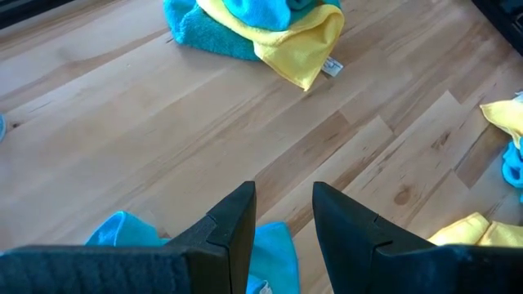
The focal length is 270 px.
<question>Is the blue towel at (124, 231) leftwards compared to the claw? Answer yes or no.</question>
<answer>yes</answer>
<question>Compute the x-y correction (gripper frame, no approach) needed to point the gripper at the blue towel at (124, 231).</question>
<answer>13.9 cm left and 10.0 cm down</answer>
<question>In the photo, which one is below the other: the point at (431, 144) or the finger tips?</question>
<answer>the finger tips</answer>
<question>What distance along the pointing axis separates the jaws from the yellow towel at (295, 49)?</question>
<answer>approx. 28.0 cm</answer>
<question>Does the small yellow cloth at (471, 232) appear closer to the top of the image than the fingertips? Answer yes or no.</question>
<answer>no</answer>
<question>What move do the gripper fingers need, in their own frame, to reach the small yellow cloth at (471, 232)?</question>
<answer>26.3 cm right, 16.5 cm down and 19.1 cm forward</answer>
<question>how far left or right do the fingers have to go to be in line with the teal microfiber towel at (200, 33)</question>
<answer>9.1 cm left</answer>
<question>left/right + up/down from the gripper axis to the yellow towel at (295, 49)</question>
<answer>3.1 cm right and 6.1 cm up</answer>
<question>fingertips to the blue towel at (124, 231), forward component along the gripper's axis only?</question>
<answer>approx. 10.6 cm</answer>
